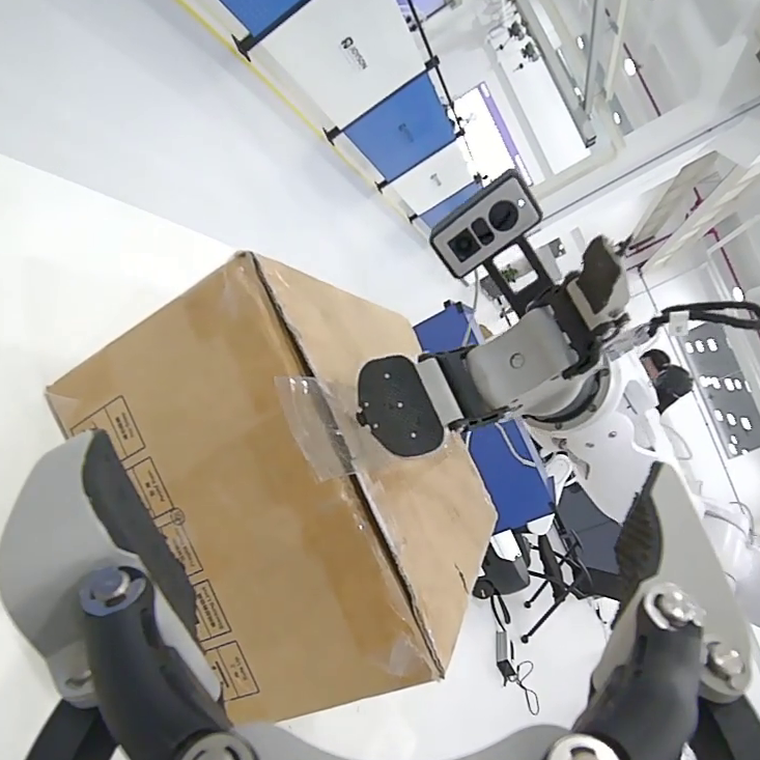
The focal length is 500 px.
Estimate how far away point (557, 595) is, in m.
3.530
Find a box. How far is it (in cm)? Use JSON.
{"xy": [333, 593], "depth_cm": 25.7}
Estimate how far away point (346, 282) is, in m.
3.288
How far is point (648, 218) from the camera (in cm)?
711.5
